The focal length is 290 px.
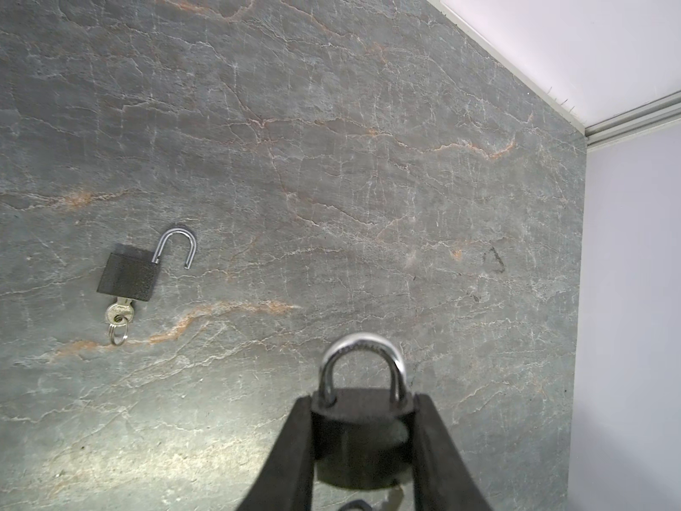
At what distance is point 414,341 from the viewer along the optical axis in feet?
1.109

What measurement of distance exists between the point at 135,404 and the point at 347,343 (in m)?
0.228

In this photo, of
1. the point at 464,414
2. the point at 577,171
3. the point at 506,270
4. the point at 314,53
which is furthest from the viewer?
the point at 577,171

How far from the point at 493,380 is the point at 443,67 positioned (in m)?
0.409

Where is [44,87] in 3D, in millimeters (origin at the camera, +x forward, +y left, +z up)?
(219, 212, 113)

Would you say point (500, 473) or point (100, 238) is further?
point (500, 473)

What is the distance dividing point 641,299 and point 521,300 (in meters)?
0.214

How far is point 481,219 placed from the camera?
397 millimetres

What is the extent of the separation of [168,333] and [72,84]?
188 mm

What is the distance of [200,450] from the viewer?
24.5cm

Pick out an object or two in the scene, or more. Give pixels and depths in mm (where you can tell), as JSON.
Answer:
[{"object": "black padlock", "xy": [360, 427], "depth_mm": 83}, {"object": "small ring", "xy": [118, 333]}, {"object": "silver shackle", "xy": [360, 354]}, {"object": "table", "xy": [341, 177], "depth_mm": 311}]

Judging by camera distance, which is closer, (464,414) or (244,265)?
(244,265)

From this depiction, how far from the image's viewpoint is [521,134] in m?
0.447

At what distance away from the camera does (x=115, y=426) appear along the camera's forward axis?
0.224 m

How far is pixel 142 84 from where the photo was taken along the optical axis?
0.243 m

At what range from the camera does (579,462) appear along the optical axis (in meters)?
0.454

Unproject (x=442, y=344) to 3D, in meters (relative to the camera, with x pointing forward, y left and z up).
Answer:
(0.355, -0.129, -0.105)

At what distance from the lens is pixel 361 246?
12.43 inches
